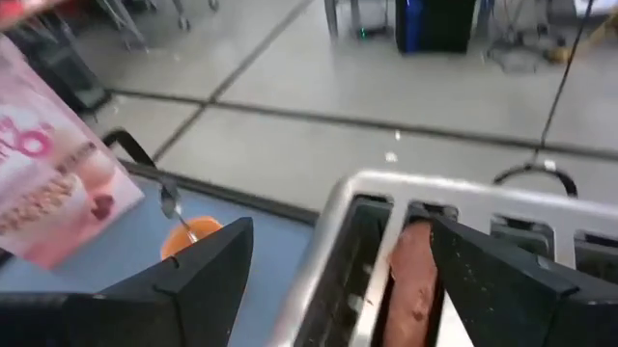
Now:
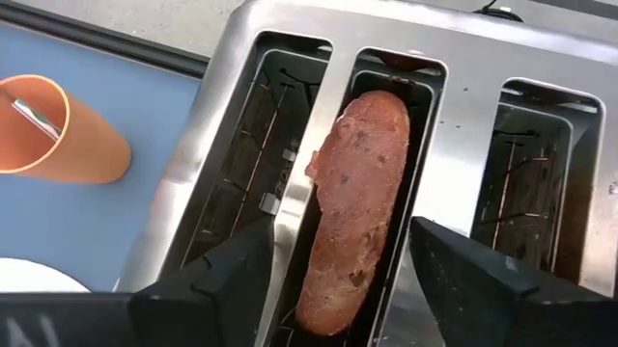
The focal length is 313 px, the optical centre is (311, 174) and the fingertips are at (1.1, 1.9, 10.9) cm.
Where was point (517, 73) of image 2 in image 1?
[496, 209]
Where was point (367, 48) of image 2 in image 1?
[414, 199]
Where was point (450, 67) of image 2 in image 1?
[460, 208]
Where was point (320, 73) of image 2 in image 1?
[387, 215]
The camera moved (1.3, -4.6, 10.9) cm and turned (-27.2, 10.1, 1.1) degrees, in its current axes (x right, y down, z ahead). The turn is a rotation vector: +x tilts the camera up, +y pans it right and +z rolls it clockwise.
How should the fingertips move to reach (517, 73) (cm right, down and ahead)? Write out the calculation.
Same point in image 1: (496, 209)
Lens distortion: small
Corrected for the turn = (496, 209) rotated by (27.2, -10.1, -1.1) degrees = (435, 55)
Shift in x = 435 - 517 = -82 px
Pixels from centre = 435 - 311 = 124 px
Depth = (focal length × move right - pixels from centre × move ahead) / shift = (313 × 1.3 - 124 × 10.9) / (-82) = (406.9 - 1351.6) / (-82) = -944.7 / (-82) = 11.5 cm
Right of the camera = (x - centre x) × depth / focal length = (517 - 311) × 11.5 / 313 = 7.6 cm
Down from the camera = (y - centre y) × depth / focal length = (73 - 174) × 11.5 / 313 = -3.7 cm
From the fingertips = (right, down, depth) - fingertips = (7.6, -3.7, 11.5) - (1.1, 1.9, 10.9) = (6.5, -5.6, 0.6) cm
Between the fingers? no
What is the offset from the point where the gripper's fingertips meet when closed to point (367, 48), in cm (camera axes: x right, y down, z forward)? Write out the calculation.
Same point in image 1: (414, 199)
Lens distortion: small
Corrected for the turn = (414, 199) rotated by (27.2, -10.1, -1.1) degrees = (359, 44)
Shift in x = 359 - 367 = -8 px, too small to triangulate
Depth ≈ 13.2 cm
Right of the camera = (x - centre x) × depth / focal length = (367 - 311) × 13.2 / 313 = 2.4 cm
Down from the camera = (y - centre y) × depth / focal length = (48 - 174) × 13.2 / 313 = -5.3 cm
From the fingertips = (right, down, depth) - fingertips = (2.4, -5.3, 13.2) - (1.1, 1.9, 10.9) = (1.3, -7.2, 2.3) cm
Between the fingers? no
